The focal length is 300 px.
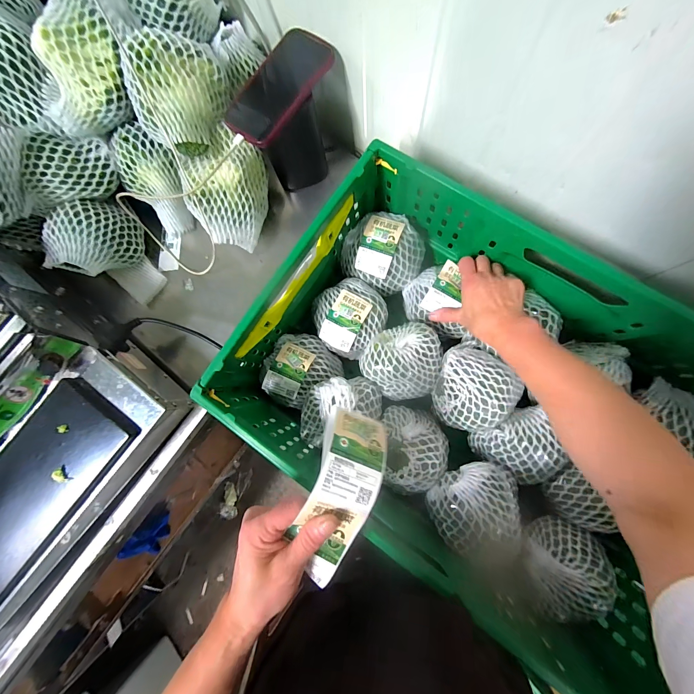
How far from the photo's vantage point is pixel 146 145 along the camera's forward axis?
0.458 m

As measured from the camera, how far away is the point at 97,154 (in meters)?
0.455

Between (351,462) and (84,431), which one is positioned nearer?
(351,462)

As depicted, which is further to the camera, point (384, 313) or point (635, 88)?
point (384, 313)

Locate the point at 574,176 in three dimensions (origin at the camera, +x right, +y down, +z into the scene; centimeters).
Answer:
(27.2, -20.4, 35.6)

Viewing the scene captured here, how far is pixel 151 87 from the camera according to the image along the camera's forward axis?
1.283 feet

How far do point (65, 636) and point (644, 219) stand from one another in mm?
1614

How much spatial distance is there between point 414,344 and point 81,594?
0.678 m

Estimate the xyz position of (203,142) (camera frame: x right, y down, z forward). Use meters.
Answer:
(-0.210, -0.300, 0.436)

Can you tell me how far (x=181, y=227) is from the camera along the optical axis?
0.537 m

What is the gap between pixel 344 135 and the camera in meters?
0.537

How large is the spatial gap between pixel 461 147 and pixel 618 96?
18.1cm

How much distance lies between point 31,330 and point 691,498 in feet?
2.199

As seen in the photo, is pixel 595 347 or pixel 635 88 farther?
pixel 595 347

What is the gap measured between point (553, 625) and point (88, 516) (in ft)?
2.198

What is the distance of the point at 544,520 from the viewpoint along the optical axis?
42.2 centimetres

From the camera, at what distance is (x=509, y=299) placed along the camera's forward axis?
0.377 meters

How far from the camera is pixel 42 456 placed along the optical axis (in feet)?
1.264

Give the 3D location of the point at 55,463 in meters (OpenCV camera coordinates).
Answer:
(-0.376, 0.150, 0.383)

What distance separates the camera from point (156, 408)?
15.99 inches

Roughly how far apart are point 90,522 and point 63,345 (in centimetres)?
27.5
